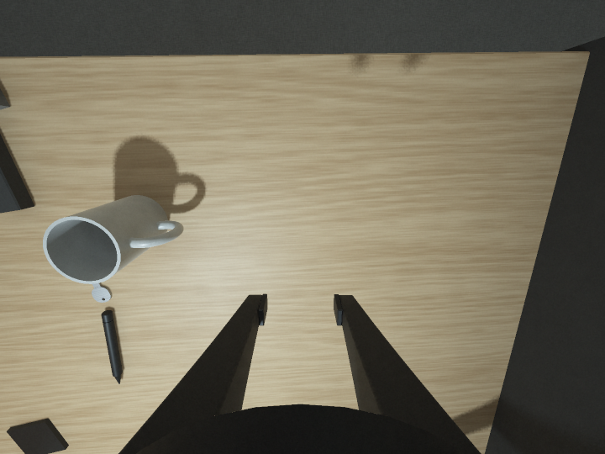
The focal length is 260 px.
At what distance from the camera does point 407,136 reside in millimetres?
321

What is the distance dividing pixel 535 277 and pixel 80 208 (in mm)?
621

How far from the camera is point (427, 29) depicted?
1.056 meters

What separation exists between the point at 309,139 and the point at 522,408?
52.3cm

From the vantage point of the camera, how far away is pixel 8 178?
296mm

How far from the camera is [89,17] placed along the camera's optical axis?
98.5cm

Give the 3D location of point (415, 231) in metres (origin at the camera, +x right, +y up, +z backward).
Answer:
(0.153, -0.006, -0.358)

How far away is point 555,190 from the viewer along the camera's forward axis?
349 mm

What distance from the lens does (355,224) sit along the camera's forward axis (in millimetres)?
350

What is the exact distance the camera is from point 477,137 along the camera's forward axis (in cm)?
32.5

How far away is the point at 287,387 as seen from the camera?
16.82 inches

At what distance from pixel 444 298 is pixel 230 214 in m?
0.330

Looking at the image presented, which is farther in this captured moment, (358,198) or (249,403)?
(249,403)

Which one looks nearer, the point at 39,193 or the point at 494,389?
the point at 39,193

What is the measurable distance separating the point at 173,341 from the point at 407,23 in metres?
1.324

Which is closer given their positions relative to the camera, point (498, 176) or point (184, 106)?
point (184, 106)

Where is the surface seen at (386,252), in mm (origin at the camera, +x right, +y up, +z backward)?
(116, -35, -365)
